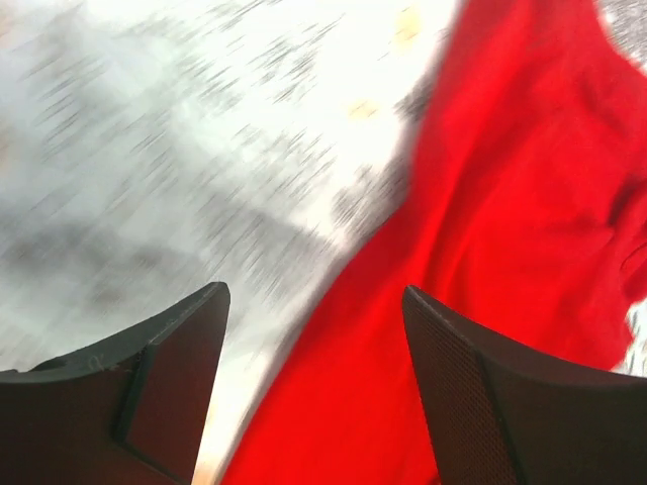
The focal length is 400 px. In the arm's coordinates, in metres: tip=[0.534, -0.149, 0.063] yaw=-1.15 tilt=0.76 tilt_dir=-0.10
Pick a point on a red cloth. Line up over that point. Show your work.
Red cloth: pixel (520, 227)
Where the gripper would land: (274, 265)
Error right in the picture ≈ 0.155 m
Error up in the picture ≈ 0.007 m
Picture right, in the arm's axes = (cos(yaw), sin(yaw)) = (cos(-1.15), sin(-1.15)) = (0.408, -0.913)
Picture up, in the arm's axes = (-sin(yaw), cos(yaw)) = (0.913, 0.408)
Move = error right * picture right + error up * picture up = 0.155 * (0.408, -0.913) + 0.007 * (0.913, 0.408) = (0.070, -0.139) m
Target = tip + move = (0.534, -0.149) + (0.070, -0.139) = (0.604, -0.288) m
Distance to move = sqrt(0.070^2 + (-0.139)^2) = 0.156 m
Lined up already (within 0.02 m)? 0.156 >= 0.02, so no
